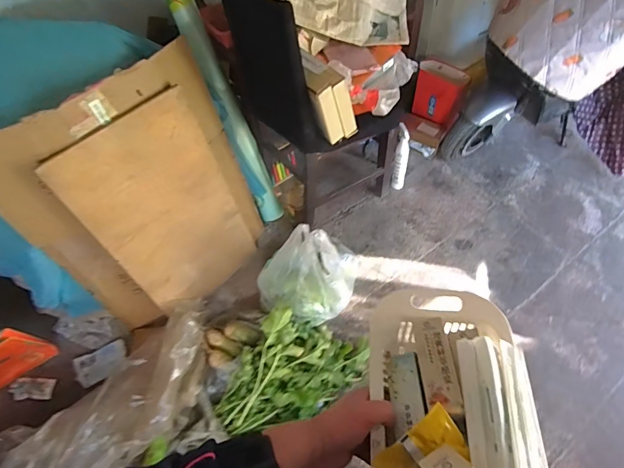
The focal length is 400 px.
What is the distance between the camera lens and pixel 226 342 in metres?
1.44

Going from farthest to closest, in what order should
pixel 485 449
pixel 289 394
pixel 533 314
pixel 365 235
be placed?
pixel 365 235, pixel 533 314, pixel 289 394, pixel 485 449

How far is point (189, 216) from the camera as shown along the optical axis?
1396mm

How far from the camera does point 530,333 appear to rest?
56.72 inches

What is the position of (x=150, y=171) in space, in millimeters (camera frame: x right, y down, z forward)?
(-471, -186, 1226)

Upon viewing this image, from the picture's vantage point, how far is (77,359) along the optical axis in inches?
58.17

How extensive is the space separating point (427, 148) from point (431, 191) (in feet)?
0.91

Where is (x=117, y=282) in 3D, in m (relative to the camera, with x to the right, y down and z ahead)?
(-0.650, 0.163, 1.419)

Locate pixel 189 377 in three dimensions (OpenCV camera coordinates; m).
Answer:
(-0.377, 0.448, 1.293)

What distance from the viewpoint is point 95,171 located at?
110.7 cm

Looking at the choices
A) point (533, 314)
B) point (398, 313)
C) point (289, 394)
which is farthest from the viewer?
point (533, 314)

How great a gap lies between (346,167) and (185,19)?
37.04 inches

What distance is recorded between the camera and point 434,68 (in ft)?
6.45

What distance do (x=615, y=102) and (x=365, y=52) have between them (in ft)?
4.01

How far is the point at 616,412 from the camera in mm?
1280

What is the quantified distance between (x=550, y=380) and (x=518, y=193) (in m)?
0.89

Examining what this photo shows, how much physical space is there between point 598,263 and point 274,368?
4.610ft

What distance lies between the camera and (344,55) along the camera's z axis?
144.7 centimetres

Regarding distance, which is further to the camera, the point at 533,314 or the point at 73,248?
the point at 533,314

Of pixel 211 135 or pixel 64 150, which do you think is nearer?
pixel 64 150

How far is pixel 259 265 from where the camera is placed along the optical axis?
1713 millimetres

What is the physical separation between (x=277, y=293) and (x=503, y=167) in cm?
133.5

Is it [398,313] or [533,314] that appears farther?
[533,314]
